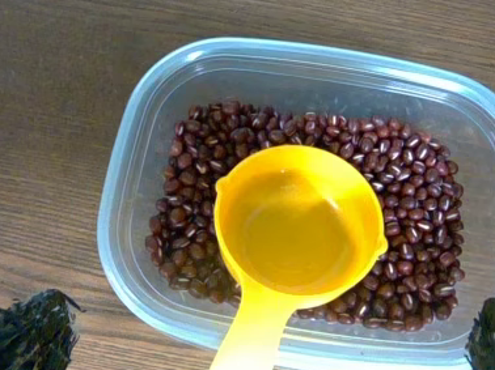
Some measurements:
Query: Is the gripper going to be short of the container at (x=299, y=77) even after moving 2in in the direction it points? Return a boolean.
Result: true
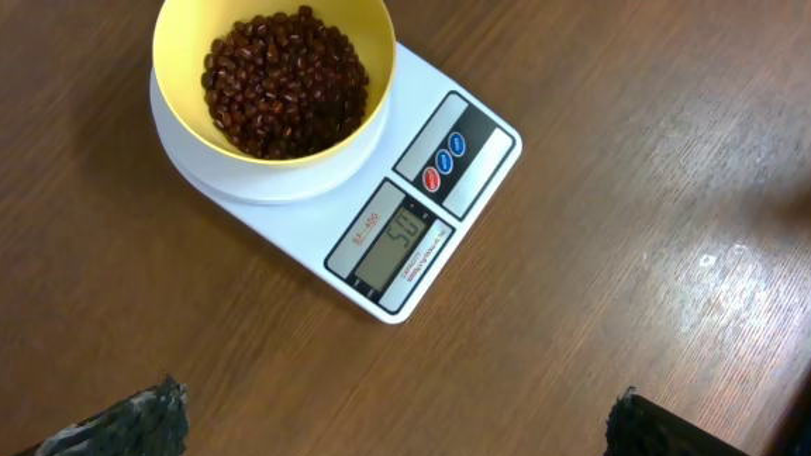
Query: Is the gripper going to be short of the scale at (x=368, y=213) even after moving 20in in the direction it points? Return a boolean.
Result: false
